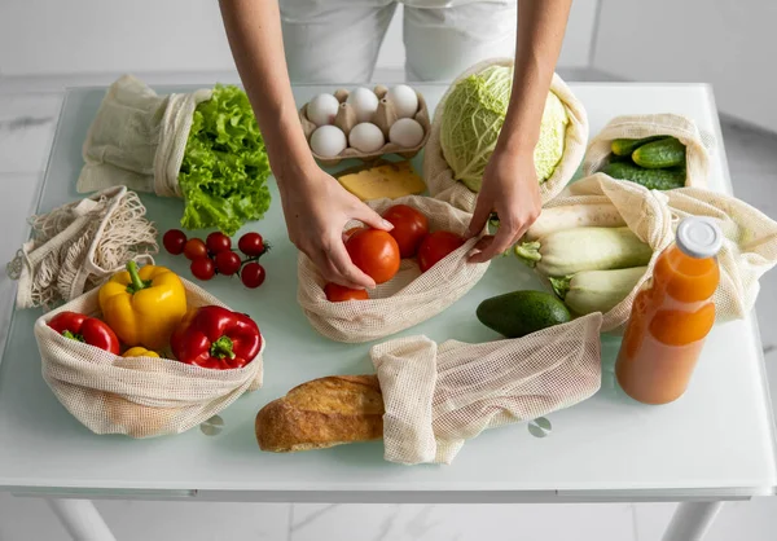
> Longest visible extent of the egg carton in m?
0.15
> dist the egg carton located at column 376, row 119 to the orange juice bottle located at column 671, row 316 in m?
0.49
> I'd like to know the width of the bread loaf. I need it in m.
0.07
> Measure the width of the orange juice bottle from the image. I need it in m.
0.08
